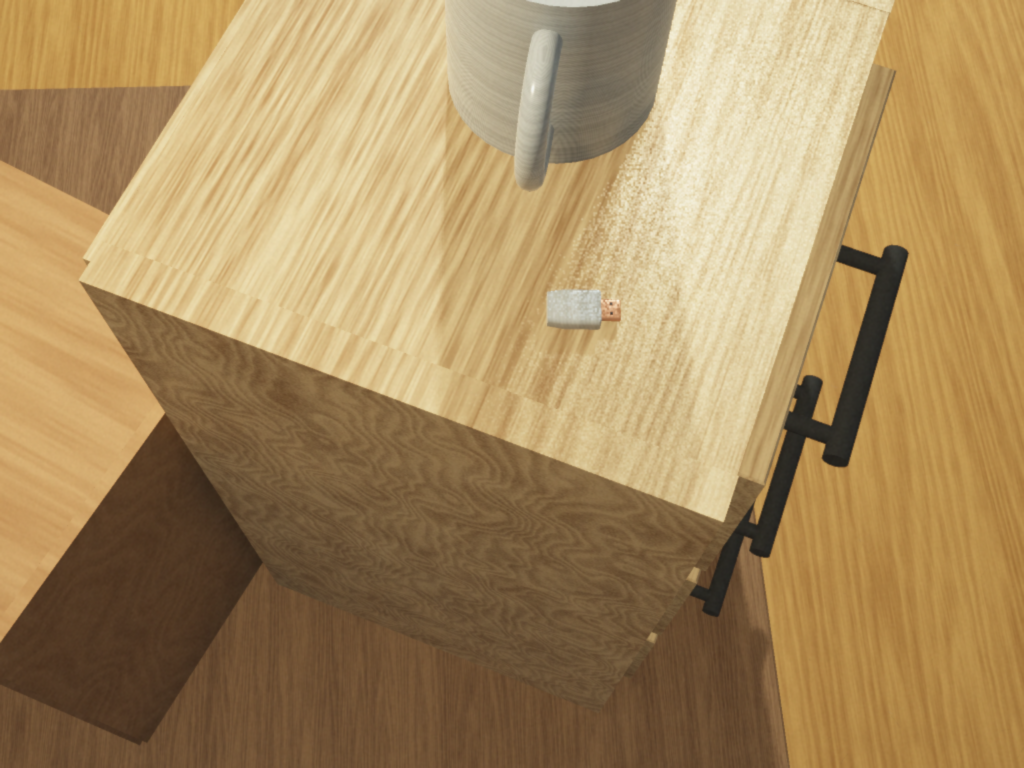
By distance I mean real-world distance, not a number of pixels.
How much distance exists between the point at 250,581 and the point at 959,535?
103.3 centimetres

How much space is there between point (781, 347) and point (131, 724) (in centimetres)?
49.3

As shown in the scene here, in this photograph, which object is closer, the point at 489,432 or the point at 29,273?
the point at 489,432

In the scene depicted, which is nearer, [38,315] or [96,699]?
[38,315]

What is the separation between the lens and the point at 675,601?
1.847 feet

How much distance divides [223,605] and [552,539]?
1.245 feet

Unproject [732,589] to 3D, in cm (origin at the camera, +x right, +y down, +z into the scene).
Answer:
(15.4, 14.3, 80.2)

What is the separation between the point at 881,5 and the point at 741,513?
0.696 ft

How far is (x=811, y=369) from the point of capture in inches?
62.32

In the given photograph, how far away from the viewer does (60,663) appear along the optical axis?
1.881ft

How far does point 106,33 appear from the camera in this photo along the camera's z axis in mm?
1787

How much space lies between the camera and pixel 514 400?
0.39 m

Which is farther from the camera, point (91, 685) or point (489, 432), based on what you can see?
point (91, 685)

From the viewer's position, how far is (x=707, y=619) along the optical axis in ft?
2.60

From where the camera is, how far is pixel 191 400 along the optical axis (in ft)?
1.57

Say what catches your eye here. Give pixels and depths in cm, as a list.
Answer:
- plug (580,309): 39.5 cm

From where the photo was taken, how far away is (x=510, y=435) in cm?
38.3

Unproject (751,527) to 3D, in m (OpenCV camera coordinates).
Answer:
(0.123, 0.074, 0.592)
